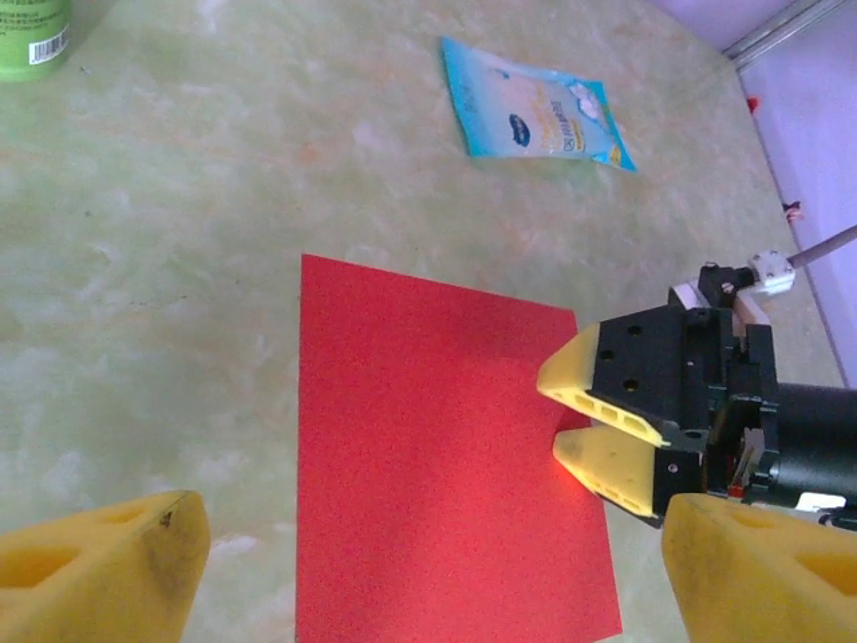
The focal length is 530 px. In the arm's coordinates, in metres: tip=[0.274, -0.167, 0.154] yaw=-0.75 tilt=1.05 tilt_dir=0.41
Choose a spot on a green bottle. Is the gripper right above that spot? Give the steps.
Green bottle: at (34, 26)
Going straight down, the gripper lands at: (226, 515)
Error right in the picture ~ -0.101 m
Error up in the picture ~ 0.156 m
Picture right, in the arm's axes = (cos(yaw), sin(yaw)) = (cos(-0.75), sin(-0.75)) = (0.732, -0.682)
Picture up, in the arm's axes = (-sin(yaw), cos(yaw)) = (0.682, 0.732)
Move = error right * picture right + error up * picture up = -0.101 * (0.732, -0.682) + 0.156 * (0.682, 0.732) = (0.032, 0.183) m
New position = tip + move = (0.274, -0.167) + (0.032, 0.183) = (0.306, 0.016) m
Length of the move = sqrt(0.032**2 + 0.183**2) = 0.186 m
Lined up (within 0.02 m)? 0.186 >= 0.02, so no
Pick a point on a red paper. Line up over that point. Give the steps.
Red paper: at (445, 528)
Going straight down, the gripper lands at: (226, 515)
Error right in the picture ~ 0.105 m
Error up in the picture ~ -0.001 m
Picture right, in the arm's axes = (cos(yaw), sin(yaw)) = (cos(-0.75), sin(-0.75)) = (0.732, -0.682)
Picture up, in the arm's axes = (-sin(yaw), cos(yaw)) = (0.682, 0.732)
Move = error right * picture right + error up * picture up = 0.105 * (0.732, -0.682) + (-0.001) * (0.682, 0.732) = (0.076, -0.072) m
New position = tip + move = (0.274, -0.167) + (0.076, -0.072) = (0.350, -0.239) m
Length of the move = sqrt(0.076**2 + (-0.072)**2) = 0.105 m
Lined up to begin with (within 0.02 m)? 0.105 >= 0.02, so no
